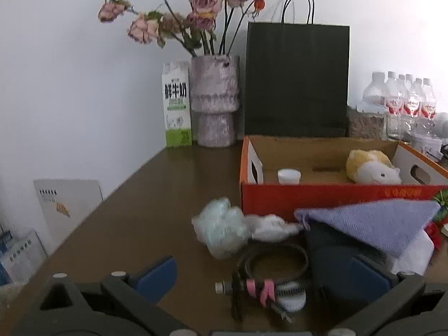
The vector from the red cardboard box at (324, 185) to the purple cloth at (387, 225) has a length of 9.8cm.
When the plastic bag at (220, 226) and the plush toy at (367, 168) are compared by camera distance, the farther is the plush toy.
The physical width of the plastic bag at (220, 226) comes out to 6.1cm.
